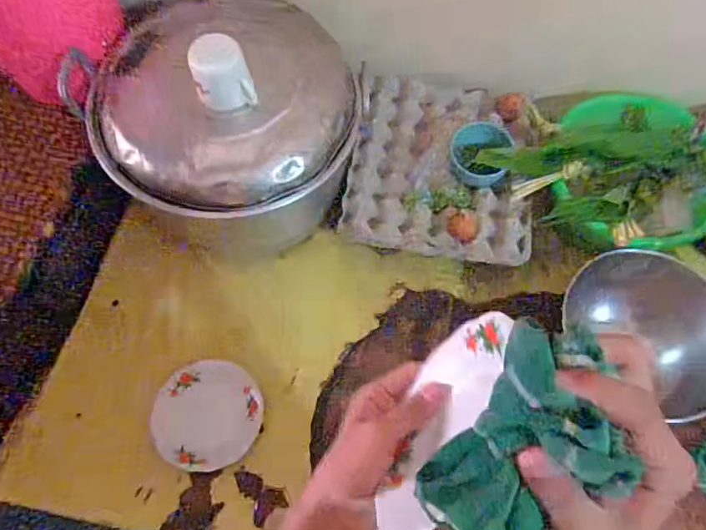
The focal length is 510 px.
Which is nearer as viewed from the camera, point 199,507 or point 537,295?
point 199,507

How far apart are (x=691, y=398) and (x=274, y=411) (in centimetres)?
61.4

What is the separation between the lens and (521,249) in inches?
31.82

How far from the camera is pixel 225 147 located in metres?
0.685

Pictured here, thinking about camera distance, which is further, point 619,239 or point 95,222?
point 95,222

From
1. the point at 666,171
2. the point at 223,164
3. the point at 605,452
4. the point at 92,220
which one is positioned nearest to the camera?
the point at 605,452

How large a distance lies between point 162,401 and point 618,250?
0.700m

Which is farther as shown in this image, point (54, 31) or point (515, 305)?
point (515, 305)

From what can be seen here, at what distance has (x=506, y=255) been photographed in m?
0.799

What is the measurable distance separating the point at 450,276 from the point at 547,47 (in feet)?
1.693

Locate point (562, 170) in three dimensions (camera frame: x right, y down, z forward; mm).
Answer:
(334, -150, 814)

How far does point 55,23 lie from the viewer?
2.312 ft

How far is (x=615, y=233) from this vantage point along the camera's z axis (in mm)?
738

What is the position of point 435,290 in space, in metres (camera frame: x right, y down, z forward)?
(0.141, 0.043, 0.873)

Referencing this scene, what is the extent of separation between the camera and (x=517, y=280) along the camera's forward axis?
2.825 ft

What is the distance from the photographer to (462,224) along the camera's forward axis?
2.655 ft

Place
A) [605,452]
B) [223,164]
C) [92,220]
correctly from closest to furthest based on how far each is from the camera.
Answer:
[605,452] → [223,164] → [92,220]

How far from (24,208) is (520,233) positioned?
769 mm

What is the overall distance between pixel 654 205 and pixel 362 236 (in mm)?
457

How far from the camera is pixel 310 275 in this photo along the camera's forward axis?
2.869 ft

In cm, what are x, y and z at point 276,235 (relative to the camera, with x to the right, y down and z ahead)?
(-13.1, -5.0, 89.6)

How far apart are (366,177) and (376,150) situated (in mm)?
53

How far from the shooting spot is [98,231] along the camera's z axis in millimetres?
886
